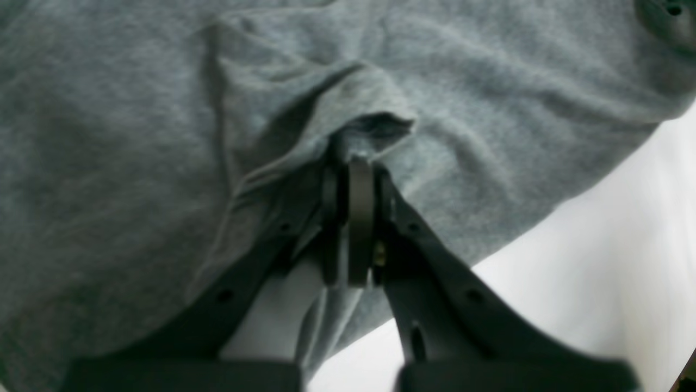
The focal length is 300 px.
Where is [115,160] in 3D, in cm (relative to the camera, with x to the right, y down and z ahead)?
(-8.9, -1.4, 11.0)

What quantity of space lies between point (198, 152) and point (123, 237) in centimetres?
4.2

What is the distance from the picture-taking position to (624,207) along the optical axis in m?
0.183

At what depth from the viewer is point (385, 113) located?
0.386ft

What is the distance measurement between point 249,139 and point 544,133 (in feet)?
0.505

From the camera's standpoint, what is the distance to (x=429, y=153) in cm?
14.3

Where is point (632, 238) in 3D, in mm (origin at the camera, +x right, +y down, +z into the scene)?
(177, 25, 186)

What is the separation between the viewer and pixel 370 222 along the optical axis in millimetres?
92

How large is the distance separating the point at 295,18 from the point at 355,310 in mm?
130

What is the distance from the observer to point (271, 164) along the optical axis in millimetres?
110

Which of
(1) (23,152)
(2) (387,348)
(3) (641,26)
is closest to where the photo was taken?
(1) (23,152)

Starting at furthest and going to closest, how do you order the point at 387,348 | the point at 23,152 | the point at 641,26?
1. the point at 641,26
2. the point at 387,348
3. the point at 23,152

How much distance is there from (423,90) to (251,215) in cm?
9.8

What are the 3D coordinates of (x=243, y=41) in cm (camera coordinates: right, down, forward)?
(-4.5, -6.4, 12.0)

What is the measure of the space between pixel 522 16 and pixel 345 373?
20.2cm

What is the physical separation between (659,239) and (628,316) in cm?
5.6

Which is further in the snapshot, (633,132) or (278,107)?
(633,132)

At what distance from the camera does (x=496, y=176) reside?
6.01 inches

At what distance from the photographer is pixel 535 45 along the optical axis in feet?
0.523

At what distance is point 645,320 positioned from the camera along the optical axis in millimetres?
192

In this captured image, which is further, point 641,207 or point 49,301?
point 641,207

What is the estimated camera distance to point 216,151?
0.118 meters

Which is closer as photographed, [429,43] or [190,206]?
[190,206]
